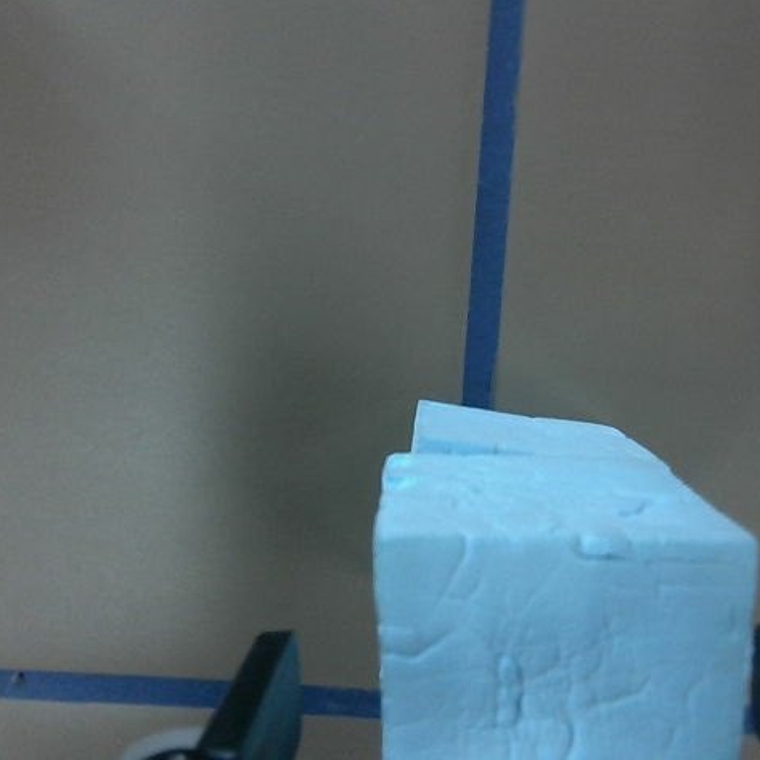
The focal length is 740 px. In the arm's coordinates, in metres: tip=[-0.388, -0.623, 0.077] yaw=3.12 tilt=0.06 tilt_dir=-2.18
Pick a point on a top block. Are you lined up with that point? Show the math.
Top block: pixel (561, 616)
Going straight down, the gripper lands at: (520, 644)
Gap right in the picture ≈ 0.003 m
Gap up in the picture ≈ 0.022 m
Picture right, in the arm's axes = (cos(yaw), sin(yaw)) = (cos(3.12), sin(3.12)) = (-1.000, 0.022)
Picture up, in the arm's axes = (-sin(yaw), cos(yaw)) = (-0.022, -1.000)
Move = gap right · picture right + gap up · picture up = 0.003 · (-1.000, 0.022) + 0.022 · (-0.022, -1.000) = (-0.003, -0.022) m
Target = tip + move = (-0.388, -0.623) + (-0.003, -0.022) = (-0.391, -0.645) m
Distance to move = √((-0.003)² + (-0.022)²) = 0.022 m
Lined up (within 0.02 m)? 0.022 ≥ 0.02, so no
